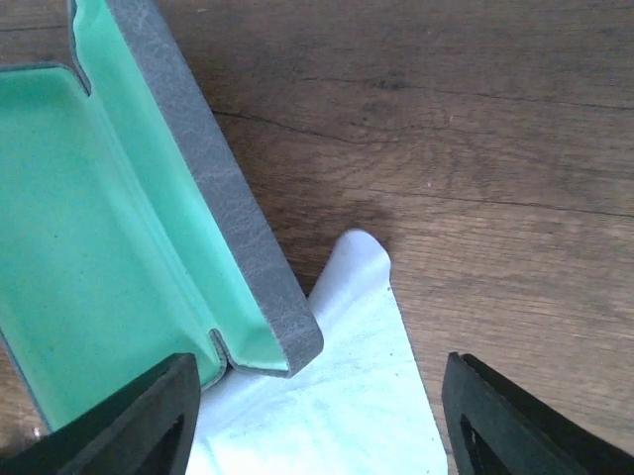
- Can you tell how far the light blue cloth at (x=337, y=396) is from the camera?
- about 177 mm
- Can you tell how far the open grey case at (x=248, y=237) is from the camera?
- about 123 mm
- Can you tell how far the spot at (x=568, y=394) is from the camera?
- about 157 mm
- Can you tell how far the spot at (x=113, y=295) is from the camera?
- about 163 mm
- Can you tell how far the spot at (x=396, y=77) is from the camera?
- about 158 mm
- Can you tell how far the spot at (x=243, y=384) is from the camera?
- about 177 mm
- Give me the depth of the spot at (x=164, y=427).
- about 81 mm
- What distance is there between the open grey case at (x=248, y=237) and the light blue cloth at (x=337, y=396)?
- about 96 mm
